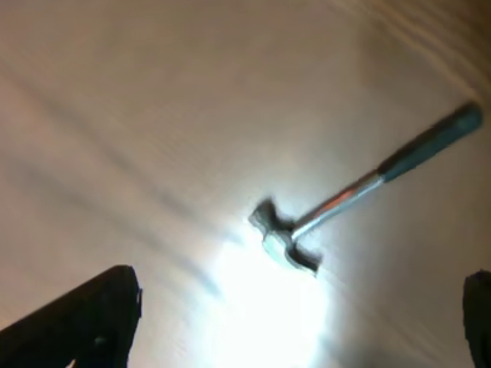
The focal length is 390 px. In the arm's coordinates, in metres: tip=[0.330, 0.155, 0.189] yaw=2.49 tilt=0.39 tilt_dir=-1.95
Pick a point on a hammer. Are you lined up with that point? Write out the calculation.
Hammer: pixel (361, 194)
Where the gripper would land: (330, 174)
Offset right in the image ≈ 0.022 m
Offset up in the image ≈ -0.014 m
Image right, in the arm's axes = (cos(yaw), sin(yaw)) = (cos(2.49), sin(2.49)) = (-0.795, 0.606)
Image up, in the arm's axes = (-sin(yaw), cos(yaw)) = (-0.606, -0.795)
Move = offset right × image right + offset up × image up = 0.022 × (-0.795, 0.606) + (-0.014) × (-0.606, -0.795) = (-0.009, 0.024) m
New position = tip + move = (0.330, 0.155) + (-0.009, 0.024) = (0.321, 0.179) m
Distance to move = √((-0.009)² + 0.024²) = 0.026 m
Lined up (within 0.02 m)? 0.026 ≥ 0.02, so no
